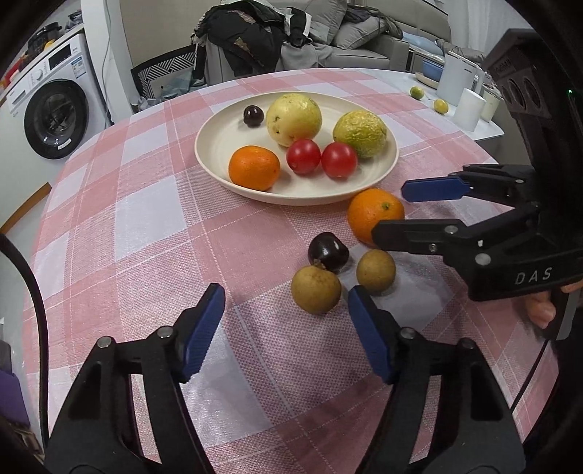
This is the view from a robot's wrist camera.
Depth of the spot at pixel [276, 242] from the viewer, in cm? About 15.6 cm.
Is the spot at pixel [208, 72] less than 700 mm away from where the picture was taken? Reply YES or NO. NO.
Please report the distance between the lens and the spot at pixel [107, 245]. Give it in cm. About 15.3 cm.
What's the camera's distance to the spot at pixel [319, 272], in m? About 0.116 m.
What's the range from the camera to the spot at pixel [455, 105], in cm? About 60.1 cm.
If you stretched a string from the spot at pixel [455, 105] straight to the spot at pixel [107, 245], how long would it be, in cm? About 108.2 cm.
